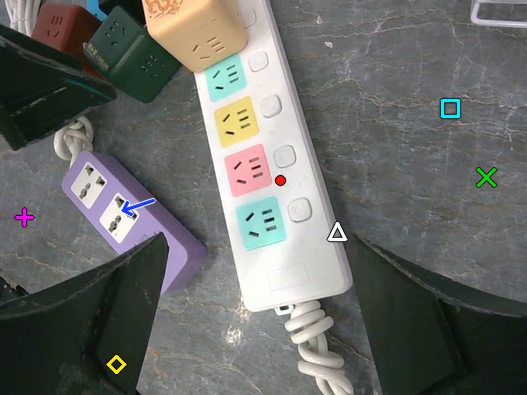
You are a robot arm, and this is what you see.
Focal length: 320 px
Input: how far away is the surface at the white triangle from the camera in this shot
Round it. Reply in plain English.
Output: That's 9 in.
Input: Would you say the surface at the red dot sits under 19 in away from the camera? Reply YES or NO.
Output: YES
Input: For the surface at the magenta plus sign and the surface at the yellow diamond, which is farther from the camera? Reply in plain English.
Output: The surface at the magenta plus sign is deeper.
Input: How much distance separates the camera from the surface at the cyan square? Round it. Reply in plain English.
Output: 9 in from the camera.
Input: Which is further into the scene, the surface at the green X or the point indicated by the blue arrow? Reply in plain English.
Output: the point indicated by the blue arrow
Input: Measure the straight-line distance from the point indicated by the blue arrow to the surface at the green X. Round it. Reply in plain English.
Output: Roughly 11 in.
